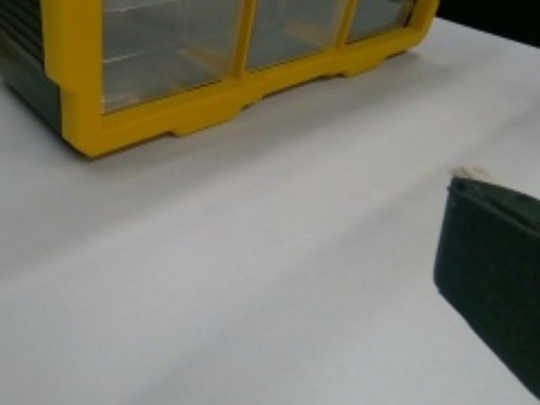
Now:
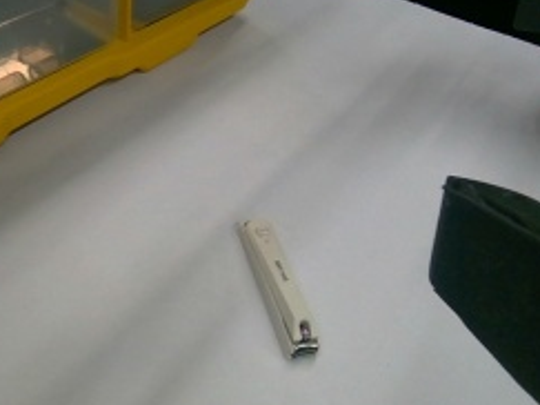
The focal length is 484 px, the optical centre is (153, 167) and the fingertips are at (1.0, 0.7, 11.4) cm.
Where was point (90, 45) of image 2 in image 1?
[313, 48]
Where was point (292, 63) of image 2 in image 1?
[464, 86]
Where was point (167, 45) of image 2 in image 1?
[364, 60]
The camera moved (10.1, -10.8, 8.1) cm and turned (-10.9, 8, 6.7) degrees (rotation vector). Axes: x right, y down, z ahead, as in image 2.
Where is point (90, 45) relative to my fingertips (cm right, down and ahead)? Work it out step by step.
In image 1: (313, 48)
Lens distortion: small
With the camera's turn undone = (313, 48) rotated by (10.9, -8, -6.7) degrees = (229, -65)
Parallax in x = 229 - 90 = 139 px
Pixels from centre = 229 - 153 = 76 px
Depth = (focal length × move right - pixels from centre × move ahead) / parallax = (484 × 10.1 - 76 × 8.1) / 139 = (4888.4 - 615.6) / 139 = 4272.8 / 139 = 30.7 cm
Right of the camera = (x - centre x) × depth / focal length = (90 - 153) × 30.7 / 484 = -4.0 cm
Down from the camera = (y - centre y) × depth / focal length = (45 - 167) × 30.7 / 484 = -7.7 cm
From the fingertips = (right, down, depth) - fingertips = (-4.0, -7.7, 30.7) - (1.0, 0.7, 11.4) = (-5.0, -8.4, 19.3) cm
Between the fingers? no
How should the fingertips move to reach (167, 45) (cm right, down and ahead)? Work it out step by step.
In image 1: (364, 60)
Lens distortion: small
With the camera's turn undone = (364, 60) rotated by (10.9, -8, -6.7) degrees = (279, -55)
Parallax in x = 279 - 167 = 112 px
Pixels from centre = 279 - 153 = 126 px
Depth = (focal length × move right - pixels from centre × move ahead) / parallax = (484 × 10.1 - 126 × 8.1) / 112 = (4888.4 - 1020.6) / 112 = 3867.8 / 112 = 34.5 cm
Right of the camera = (x - centre x) × depth / focal length = (167 - 153) × 34.5 / 484 = 1.0 cm
Down from the camera = (y - centre y) × depth / focal length = (45 - 167) × 34.5 / 484 = -8.7 cm
From the fingertips = (right, down, depth) - fingertips = (1.0, -8.7, 34.5) - (1.0, 0.7, 11.4) = (0.0, -9.4, 23.1) cm
Between the fingers? no
